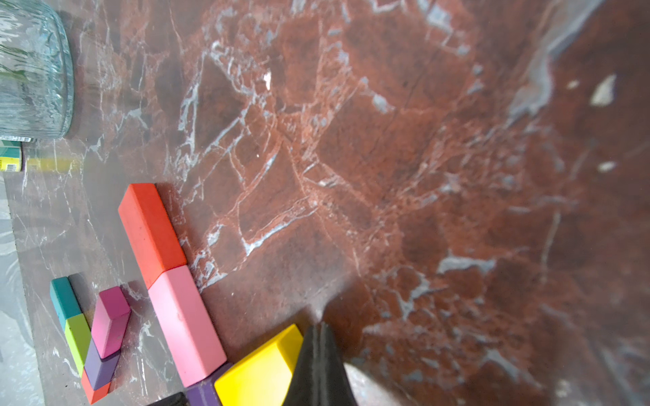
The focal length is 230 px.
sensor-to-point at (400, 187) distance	7.6 cm
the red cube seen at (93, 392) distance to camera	24.0 cm
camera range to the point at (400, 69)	7.3 cm
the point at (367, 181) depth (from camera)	8.2 cm
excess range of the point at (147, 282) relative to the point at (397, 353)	6.5 cm
